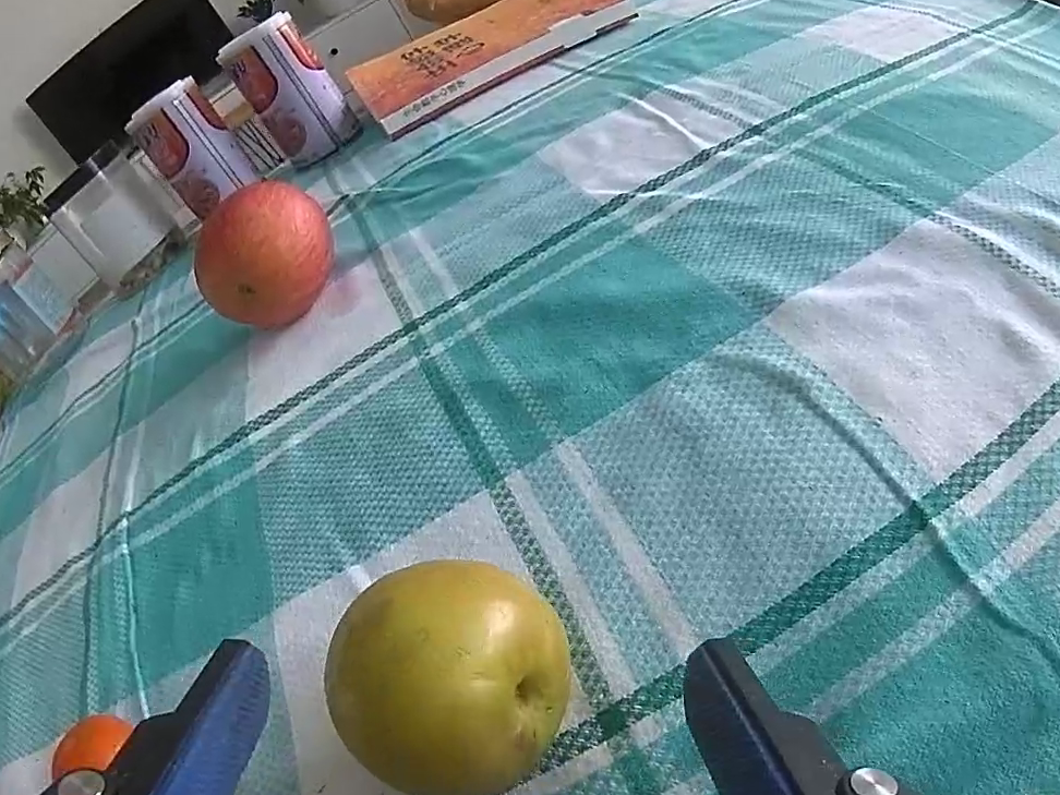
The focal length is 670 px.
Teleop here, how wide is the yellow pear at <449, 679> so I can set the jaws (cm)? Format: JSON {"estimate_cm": 4.7}
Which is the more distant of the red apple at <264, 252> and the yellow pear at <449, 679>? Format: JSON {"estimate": "red apple"}
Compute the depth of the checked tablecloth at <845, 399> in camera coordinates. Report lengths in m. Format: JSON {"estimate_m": 0.151}
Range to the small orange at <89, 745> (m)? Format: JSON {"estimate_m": 0.162}
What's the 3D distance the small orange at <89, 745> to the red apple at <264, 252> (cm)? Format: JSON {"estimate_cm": 20.6}
